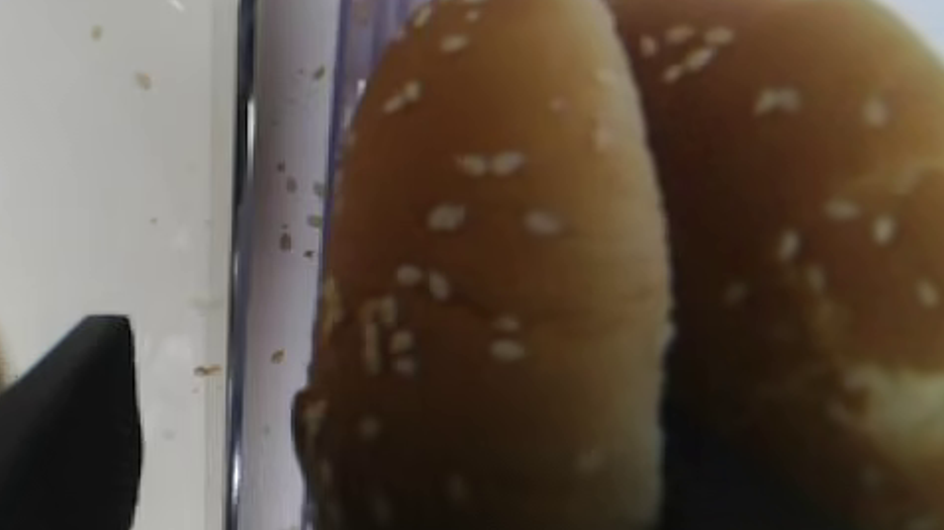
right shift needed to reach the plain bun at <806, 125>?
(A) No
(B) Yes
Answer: (B)
